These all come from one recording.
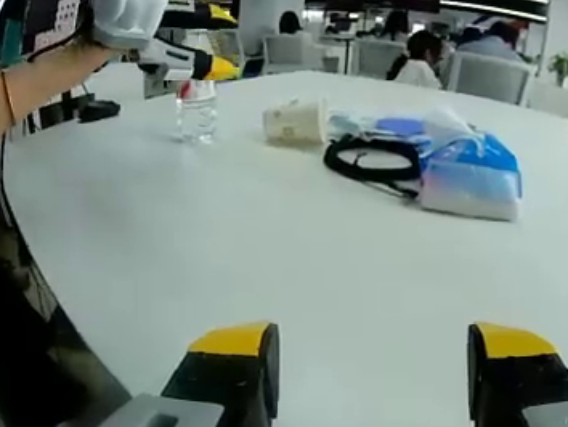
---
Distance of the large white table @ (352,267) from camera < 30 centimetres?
Yes
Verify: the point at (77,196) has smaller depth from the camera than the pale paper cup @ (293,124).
Yes
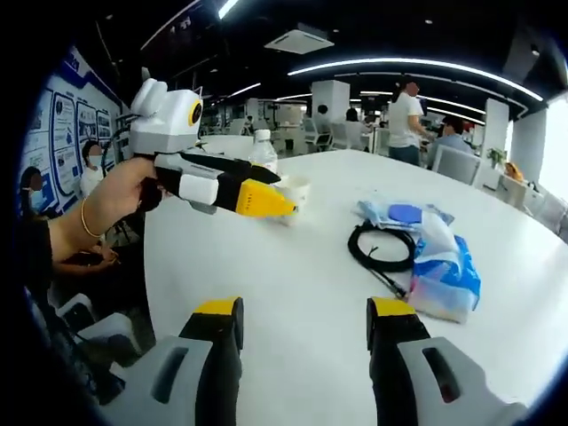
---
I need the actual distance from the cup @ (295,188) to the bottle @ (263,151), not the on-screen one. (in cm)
11.0
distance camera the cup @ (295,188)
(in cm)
33.2
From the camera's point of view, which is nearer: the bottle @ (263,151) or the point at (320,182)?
bottle @ (263,151)
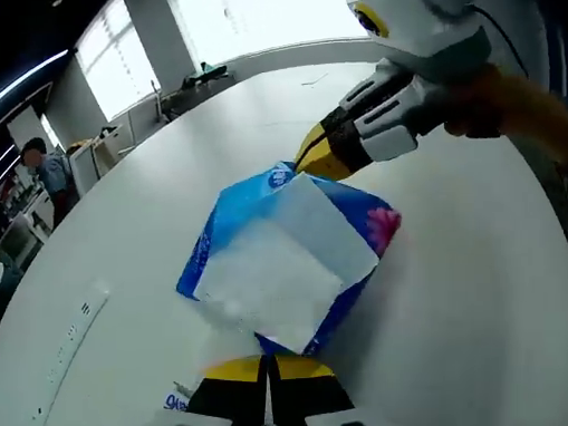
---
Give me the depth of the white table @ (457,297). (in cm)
14.5
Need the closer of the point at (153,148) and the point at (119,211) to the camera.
point at (119,211)
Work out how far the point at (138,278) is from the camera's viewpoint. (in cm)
24.4
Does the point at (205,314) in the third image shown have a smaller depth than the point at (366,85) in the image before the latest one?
Yes
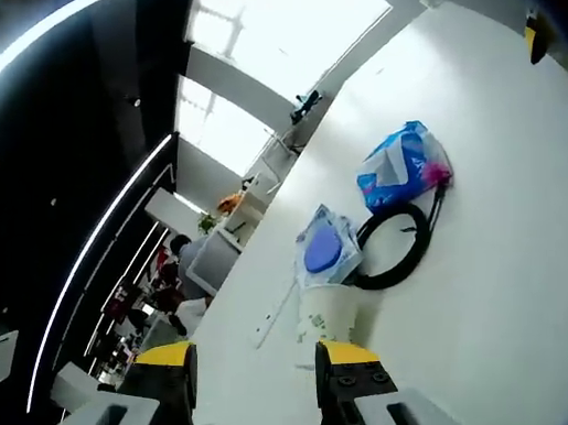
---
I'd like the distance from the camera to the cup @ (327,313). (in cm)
21.9
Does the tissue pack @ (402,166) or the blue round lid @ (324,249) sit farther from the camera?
blue round lid
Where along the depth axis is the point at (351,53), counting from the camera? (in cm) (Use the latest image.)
198.3
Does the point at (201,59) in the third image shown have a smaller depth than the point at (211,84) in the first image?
No
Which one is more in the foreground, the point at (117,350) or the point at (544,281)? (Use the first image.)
point at (117,350)
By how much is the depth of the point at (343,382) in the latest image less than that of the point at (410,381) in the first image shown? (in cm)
9.0
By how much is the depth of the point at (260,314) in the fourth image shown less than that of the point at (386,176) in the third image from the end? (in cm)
20.5
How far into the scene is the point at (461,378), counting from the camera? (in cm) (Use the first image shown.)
15.0
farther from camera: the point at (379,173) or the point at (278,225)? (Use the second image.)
point at (379,173)
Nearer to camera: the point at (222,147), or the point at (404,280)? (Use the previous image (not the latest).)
point at (404,280)
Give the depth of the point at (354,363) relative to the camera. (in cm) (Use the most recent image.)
7.9
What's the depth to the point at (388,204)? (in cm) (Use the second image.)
41.3
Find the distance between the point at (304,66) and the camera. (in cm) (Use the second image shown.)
379.4
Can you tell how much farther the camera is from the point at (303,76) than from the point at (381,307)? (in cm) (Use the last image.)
243.1
